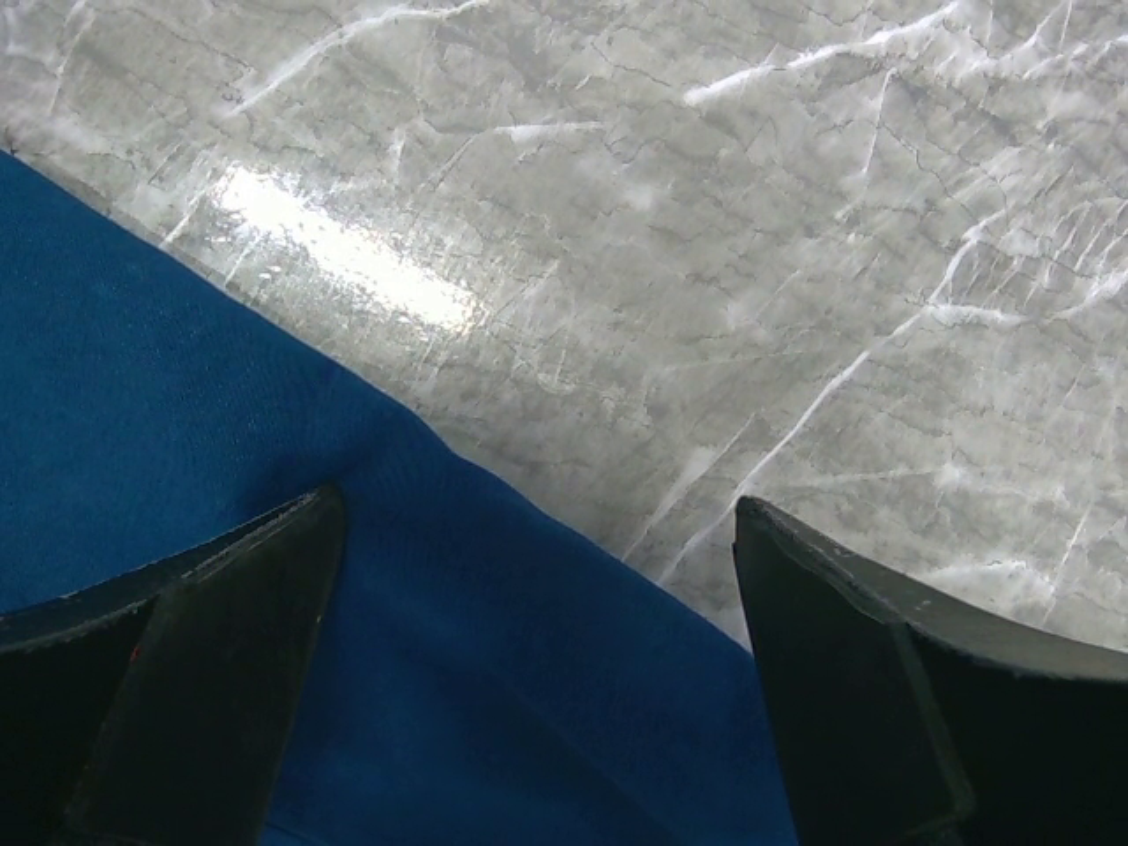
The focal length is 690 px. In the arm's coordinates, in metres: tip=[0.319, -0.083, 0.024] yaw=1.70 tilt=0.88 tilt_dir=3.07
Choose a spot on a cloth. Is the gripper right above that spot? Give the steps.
Cloth: at (512, 691)
Spot straight below the gripper: (523, 501)
Error right in the image ≈ -0.002 m
Error up in the image ≈ -0.045 m
Image right, in the arm's axes = (cos(yaw), sin(yaw)) = (cos(1.70), sin(1.70)) = (-0.129, 0.992)
Image up, in the arm's axes = (-sin(yaw), cos(yaw)) = (-0.992, -0.129)
Move = error right × image right + error up × image up = -0.002 × (-0.129, 0.992) + (-0.045) × (-0.992, -0.129) = (0.045, 0.004) m
Goal = tip + move = (0.319, -0.083) + (0.045, 0.004) = (0.364, -0.079) m
Length of the move = √(0.045² + 0.004²) = 0.045 m
Lined up (within 0.02 m)? 0.045 ≥ 0.02, so no
